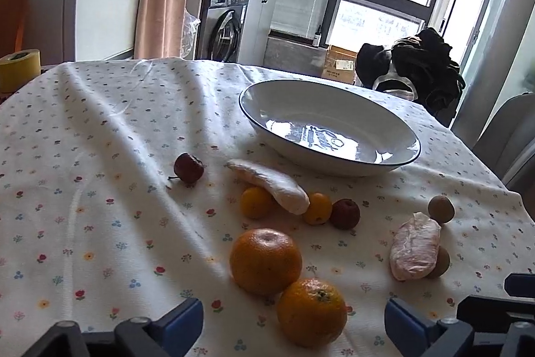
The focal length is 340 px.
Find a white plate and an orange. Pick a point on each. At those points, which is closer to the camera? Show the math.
White plate: at (325, 128), depth ≈ 40.7 cm
Orange: at (265, 259), depth ≈ 19.1 cm
Compare the depths: 19.1 < 40.7
Answer: orange
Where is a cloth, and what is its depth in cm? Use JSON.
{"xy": [64, 217], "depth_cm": 21.2}
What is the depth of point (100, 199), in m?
0.236
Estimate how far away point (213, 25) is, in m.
1.566
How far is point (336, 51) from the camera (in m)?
2.340
